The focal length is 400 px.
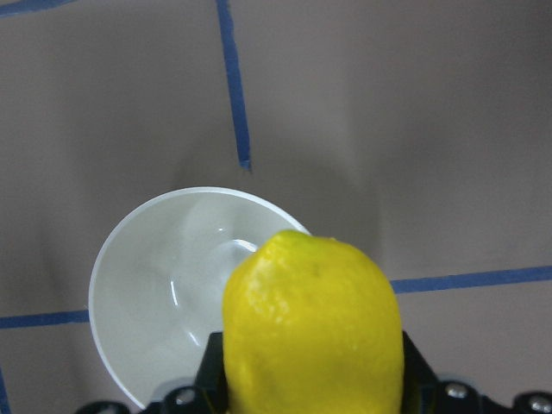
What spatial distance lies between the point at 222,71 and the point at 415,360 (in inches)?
8.81

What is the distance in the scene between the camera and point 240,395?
0.125 meters

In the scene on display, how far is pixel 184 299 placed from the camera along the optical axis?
298 mm

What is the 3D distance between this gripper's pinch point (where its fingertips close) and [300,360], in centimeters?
4.1

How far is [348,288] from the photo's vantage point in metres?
0.129

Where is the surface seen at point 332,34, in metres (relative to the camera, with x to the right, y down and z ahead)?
(0.036, -0.115, 0.267)

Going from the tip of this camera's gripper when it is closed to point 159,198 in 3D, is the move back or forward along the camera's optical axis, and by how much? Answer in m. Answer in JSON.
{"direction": "forward", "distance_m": 0.066}

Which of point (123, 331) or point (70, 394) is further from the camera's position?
point (70, 394)

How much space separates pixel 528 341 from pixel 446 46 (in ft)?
0.687

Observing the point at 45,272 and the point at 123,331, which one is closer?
the point at 123,331

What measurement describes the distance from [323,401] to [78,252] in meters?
0.257

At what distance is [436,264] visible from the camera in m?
0.279

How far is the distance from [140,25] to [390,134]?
0.191 meters

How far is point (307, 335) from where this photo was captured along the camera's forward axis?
122mm

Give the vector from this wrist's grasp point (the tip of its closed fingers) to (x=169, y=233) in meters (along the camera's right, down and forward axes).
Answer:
(-0.085, -0.040, 0.112)

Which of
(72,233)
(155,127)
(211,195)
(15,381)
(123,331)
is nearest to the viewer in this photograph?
(211,195)

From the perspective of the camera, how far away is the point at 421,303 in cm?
28.3

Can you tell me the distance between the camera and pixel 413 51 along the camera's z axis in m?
0.262

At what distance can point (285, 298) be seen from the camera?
0.124 m

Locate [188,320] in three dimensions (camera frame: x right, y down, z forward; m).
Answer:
(-0.066, 0.084, 0.297)

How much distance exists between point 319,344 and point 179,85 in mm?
223

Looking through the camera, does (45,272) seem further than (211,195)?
Yes

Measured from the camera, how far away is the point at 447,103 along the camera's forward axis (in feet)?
0.866

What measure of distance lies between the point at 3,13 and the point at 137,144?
0.139 meters

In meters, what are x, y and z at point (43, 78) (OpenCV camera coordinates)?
(-0.174, -0.095, 0.297)

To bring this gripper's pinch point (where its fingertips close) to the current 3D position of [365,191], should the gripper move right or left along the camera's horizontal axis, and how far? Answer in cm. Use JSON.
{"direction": "right", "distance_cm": 4.9}

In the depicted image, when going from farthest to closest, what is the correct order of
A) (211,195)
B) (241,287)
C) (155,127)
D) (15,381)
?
(15,381) > (155,127) > (211,195) > (241,287)
